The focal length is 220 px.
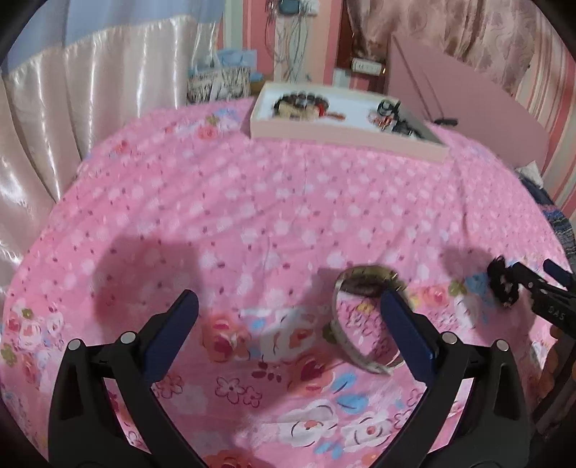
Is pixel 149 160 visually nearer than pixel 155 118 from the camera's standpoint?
Yes

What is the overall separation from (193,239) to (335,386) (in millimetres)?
162

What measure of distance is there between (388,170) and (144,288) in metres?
0.31

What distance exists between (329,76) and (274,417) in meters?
1.20

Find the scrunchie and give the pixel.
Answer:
(504,284)

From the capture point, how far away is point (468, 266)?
0.582 feet

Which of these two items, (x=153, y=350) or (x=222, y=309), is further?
(x=222, y=309)

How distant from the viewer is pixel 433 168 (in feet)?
0.99

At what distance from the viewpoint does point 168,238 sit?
18.1cm

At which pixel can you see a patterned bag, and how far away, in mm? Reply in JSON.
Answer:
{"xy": [220, 81], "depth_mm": 558}

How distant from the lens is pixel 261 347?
131 millimetres

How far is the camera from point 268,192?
0.23 meters

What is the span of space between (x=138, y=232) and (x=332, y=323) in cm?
18.8

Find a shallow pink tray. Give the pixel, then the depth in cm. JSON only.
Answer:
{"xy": [346, 135], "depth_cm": 29.4}

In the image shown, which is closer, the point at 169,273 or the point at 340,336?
the point at 340,336

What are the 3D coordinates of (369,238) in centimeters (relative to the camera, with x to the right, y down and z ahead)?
(7.6, 0.8, 19.8)

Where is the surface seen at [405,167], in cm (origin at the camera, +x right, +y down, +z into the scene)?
(17.4, -9.0, 28.8)

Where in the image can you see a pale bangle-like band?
(364, 324)

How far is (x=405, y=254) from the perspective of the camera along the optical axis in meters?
0.19

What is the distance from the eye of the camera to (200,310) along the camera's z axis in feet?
0.47

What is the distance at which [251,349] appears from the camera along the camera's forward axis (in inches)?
5.10
